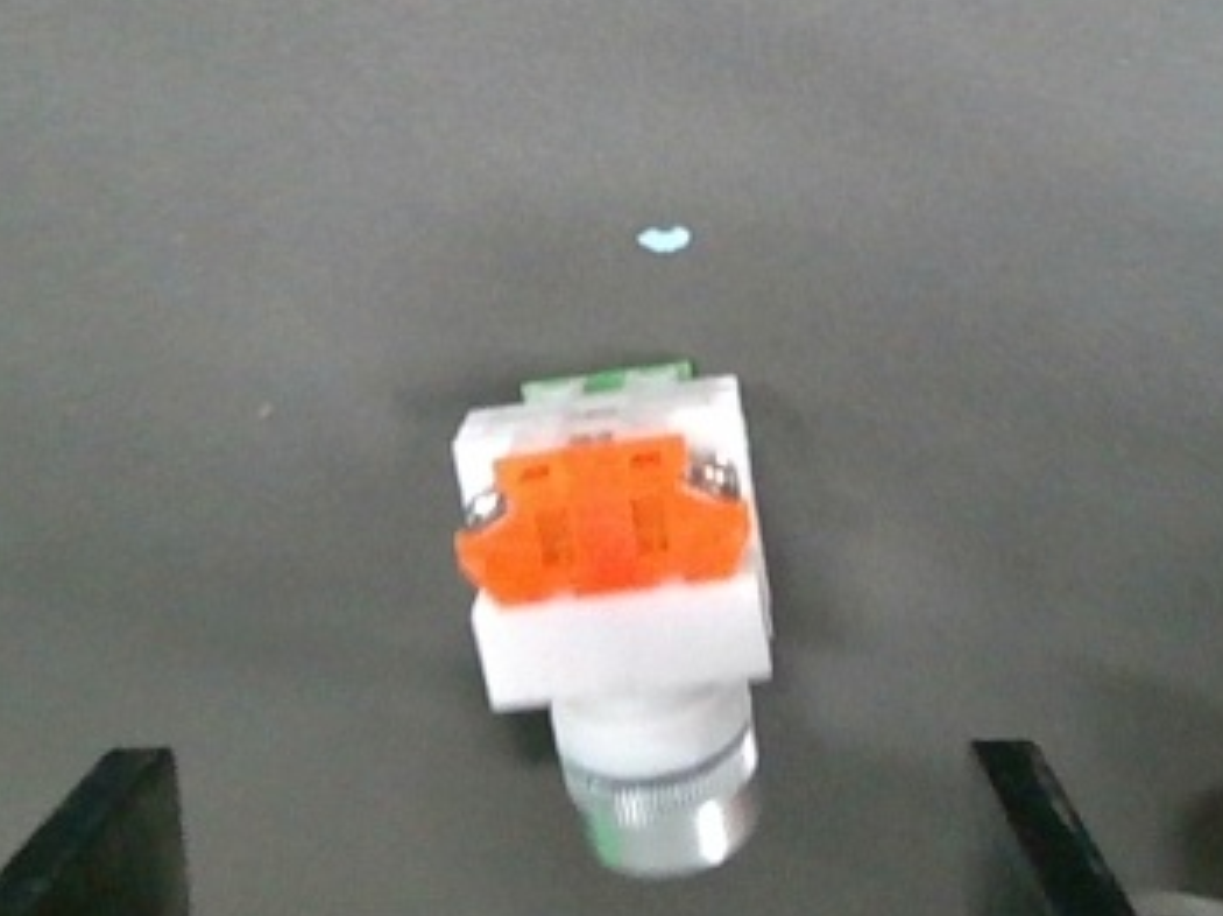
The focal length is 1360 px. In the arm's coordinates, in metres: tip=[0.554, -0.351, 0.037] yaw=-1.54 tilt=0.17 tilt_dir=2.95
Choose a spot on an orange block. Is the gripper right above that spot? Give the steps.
Orange block: pixel (613, 582)
Going straight down, the gripper lands at: (591, 757)
Offset right in the picture ~ 0.005 m
Offset up in the picture ~ 0.027 m
Picture right, in the arm's axes = (cos(yaw), sin(yaw)) = (cos(-1.54), sin(-1.54)) = (0.031, -1.000)
Picture up, in the arm's axes = (-sin(yaw), cos(yaw)) = (1.000, 0.031)
Move = offset right * picture right + offset up * picture up = 0.005 * (0.031, -1.000) + 0.027 * (1.000, 0.031) = (0.027, -0.004) m
Target = tip + move = (0.554, -0.351) + (0.027, -0.004) = (0.581, -0.355) m
Distance to move = sqrt(0.027**2 + (-0.004)**2) = 0.027 m
Lined up (within 0.02 m)? 0.027 >= 0.02, so no
